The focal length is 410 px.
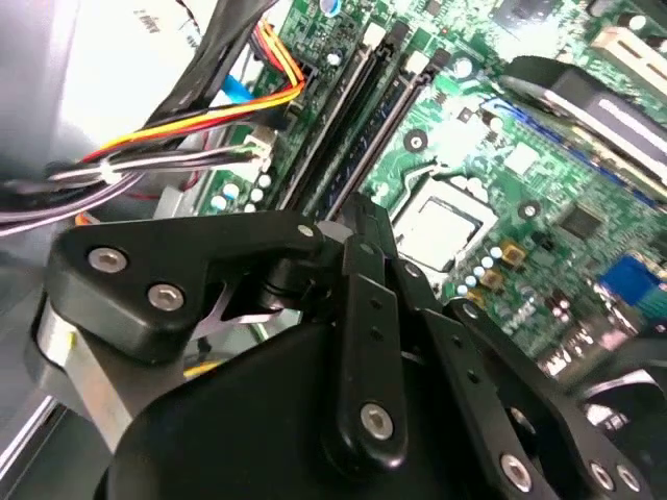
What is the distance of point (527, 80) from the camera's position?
141 mm

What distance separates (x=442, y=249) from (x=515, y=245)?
0.041 metres

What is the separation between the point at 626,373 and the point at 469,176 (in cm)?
12.4

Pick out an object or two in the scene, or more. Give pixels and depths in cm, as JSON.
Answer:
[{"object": "green circuit board", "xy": [583, 198], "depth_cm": 21.9}]

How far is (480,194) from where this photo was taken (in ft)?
0.707

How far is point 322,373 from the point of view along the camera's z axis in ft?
0.257

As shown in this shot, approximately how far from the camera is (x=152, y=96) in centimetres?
20.9

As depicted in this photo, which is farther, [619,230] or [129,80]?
[619,230]

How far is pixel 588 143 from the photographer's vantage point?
0.135m

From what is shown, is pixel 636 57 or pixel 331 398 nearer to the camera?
pixel 331 398

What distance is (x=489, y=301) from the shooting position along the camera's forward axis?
253 millimetres

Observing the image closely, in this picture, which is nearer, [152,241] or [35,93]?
[152,241]

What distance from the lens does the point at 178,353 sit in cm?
7.6

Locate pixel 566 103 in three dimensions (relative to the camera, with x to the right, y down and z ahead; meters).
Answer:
(0.074, -0.045, 0.129)

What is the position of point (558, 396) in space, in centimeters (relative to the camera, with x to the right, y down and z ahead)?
(5.5, 3.7, 10.0)

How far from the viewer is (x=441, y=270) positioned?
0.235m

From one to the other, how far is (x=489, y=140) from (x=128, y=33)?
183mm

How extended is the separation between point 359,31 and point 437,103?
1.92 inches
